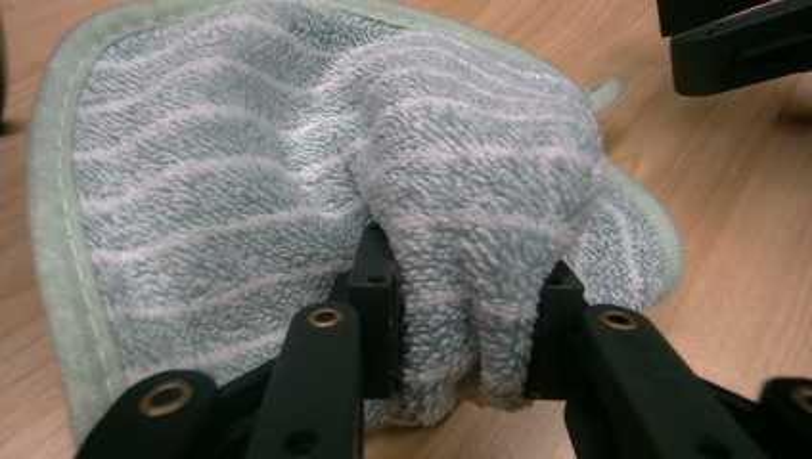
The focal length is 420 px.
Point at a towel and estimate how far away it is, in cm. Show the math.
Location: (288, 173)
Edge pixels: (32, 224), (650, 196)
Size in pixels = sqrt((650 - 32)^2 + (224 - 196)^2) = 619 px
Actual size ≈ 18.5 cm
Distance = focal length * actual size / size in pixels = 420 * 18.5 / 619 = 12.6 cm
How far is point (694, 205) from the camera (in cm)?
17.2
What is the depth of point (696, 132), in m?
0.199
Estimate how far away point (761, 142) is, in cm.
19.9
